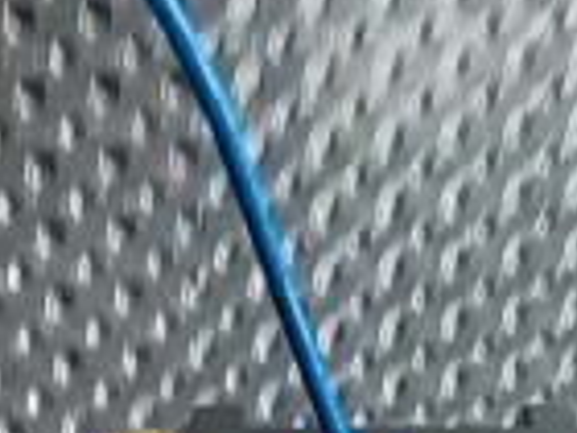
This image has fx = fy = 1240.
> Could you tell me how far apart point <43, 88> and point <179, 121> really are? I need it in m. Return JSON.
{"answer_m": 0.04}
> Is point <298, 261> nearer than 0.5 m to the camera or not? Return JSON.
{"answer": true}
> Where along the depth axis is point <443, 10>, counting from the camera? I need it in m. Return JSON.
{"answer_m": 0.36}
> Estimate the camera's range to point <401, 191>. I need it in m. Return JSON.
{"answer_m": 0.37}
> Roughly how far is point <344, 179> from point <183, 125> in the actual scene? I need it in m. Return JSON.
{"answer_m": 0.05}
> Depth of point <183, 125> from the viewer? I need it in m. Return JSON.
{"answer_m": 0.36}
